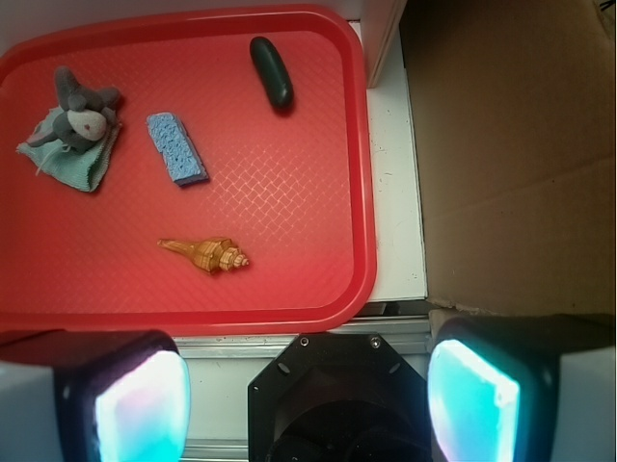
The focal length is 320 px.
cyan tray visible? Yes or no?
no

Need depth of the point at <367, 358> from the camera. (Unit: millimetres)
258

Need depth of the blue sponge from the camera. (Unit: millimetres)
269

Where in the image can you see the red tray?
<289, 289>

